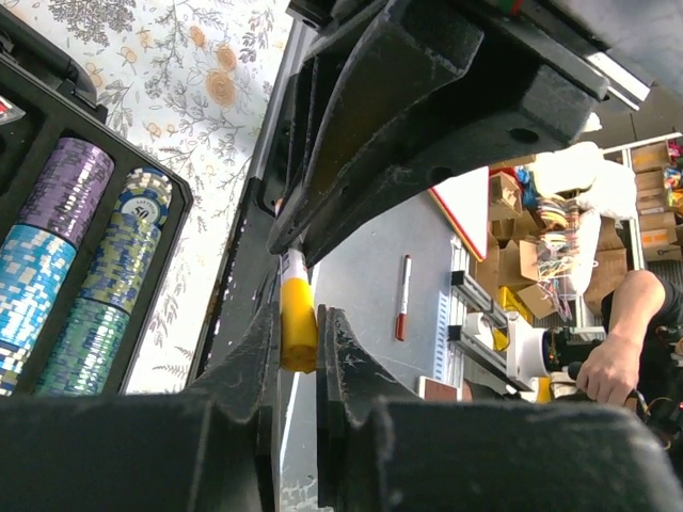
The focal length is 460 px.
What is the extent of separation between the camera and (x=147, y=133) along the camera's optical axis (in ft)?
1.344

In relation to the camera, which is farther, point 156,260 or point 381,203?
point 156,260

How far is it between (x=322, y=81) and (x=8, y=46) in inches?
10.11

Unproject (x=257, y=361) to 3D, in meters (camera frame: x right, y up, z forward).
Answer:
(-0.018, -0.022, 0.094)

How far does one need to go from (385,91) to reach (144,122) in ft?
1.166

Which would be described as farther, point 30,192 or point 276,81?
point 276,81

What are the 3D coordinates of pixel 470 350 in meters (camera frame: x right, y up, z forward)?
(0.243, -0.180, 0.886)

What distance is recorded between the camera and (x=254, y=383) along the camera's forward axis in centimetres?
8.3

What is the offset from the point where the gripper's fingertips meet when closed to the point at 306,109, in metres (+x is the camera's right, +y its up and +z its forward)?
(-0.003, 0.080, 0.038)

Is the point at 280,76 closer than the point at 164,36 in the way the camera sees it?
No

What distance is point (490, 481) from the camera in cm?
3.1

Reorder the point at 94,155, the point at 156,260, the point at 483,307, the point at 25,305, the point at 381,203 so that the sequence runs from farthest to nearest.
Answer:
the point at 483,307 > the point at 156,260 > the point at 94,155 > the point at 25,305 > the point at 381,203

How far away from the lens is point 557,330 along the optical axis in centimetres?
105.4

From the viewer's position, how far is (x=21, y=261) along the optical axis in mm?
255

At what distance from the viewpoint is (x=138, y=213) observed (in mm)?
330

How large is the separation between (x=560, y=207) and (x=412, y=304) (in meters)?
2.943

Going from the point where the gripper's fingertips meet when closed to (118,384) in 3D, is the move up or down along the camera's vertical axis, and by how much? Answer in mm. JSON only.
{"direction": "down", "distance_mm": 69}

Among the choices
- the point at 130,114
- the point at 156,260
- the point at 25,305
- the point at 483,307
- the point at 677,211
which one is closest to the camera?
the point at 25,305

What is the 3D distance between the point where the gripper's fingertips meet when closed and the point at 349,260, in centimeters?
48.9

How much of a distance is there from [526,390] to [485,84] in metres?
1.055

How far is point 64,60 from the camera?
33.3cm

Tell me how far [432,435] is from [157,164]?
1.200 ft

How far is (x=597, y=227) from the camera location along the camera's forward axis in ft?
10.558

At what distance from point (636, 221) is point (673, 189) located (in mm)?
424

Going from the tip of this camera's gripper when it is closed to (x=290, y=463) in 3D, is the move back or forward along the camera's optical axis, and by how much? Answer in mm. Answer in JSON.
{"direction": "back", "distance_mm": 50}

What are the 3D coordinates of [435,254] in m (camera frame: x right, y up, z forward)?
(0.173, 0.003, 0.862)

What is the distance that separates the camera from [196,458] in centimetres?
3.3
